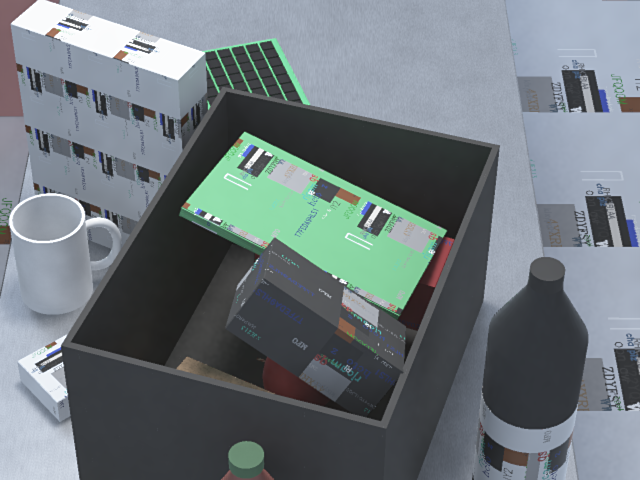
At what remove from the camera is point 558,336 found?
141.1cm

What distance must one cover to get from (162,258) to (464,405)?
346 millimetres

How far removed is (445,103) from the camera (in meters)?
2.074

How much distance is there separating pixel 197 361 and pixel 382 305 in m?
0.233

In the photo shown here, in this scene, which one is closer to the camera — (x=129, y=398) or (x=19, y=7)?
(x=129, y=398)

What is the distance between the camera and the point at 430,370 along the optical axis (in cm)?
154.8

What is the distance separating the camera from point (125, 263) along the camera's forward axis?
1.545m

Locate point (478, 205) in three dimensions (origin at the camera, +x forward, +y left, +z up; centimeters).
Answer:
(161.1, -15.5, 3.4)

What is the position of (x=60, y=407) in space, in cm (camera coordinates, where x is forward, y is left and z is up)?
(166.2, 26.2, -16.9)

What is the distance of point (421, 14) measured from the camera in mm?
2219

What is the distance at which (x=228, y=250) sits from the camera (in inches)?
73.36

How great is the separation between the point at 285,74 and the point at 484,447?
0.722m

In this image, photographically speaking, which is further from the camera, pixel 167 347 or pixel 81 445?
pixel 167 347

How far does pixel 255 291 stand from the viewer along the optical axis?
1409 millimetres

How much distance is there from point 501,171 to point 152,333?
1.726 feet

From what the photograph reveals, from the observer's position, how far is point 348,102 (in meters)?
2.073

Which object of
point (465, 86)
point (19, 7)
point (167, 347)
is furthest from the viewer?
point (19, 7)
